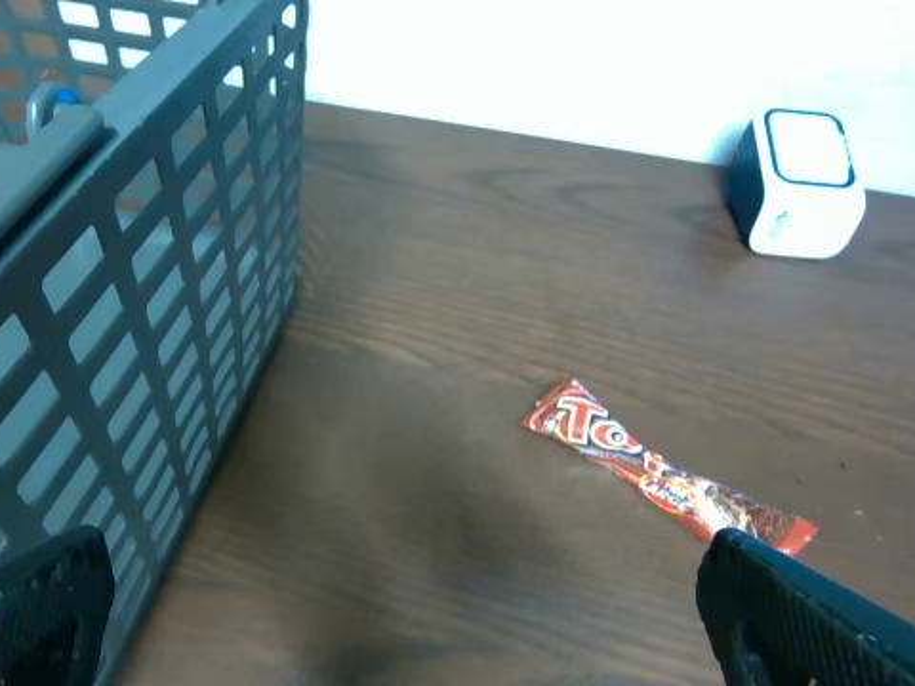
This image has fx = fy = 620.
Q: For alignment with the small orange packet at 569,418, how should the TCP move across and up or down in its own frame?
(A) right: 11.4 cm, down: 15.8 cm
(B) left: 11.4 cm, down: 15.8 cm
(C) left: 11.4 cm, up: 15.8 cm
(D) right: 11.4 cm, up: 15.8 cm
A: A
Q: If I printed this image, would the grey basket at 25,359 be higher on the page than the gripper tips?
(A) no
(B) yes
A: B
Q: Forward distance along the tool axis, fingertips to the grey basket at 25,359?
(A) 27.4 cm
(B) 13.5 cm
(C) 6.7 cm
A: C
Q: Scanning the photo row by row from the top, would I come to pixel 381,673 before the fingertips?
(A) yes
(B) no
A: B
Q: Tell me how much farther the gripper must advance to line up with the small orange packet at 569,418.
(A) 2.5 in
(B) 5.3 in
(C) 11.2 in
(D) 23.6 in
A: C
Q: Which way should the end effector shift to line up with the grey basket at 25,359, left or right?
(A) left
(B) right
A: A
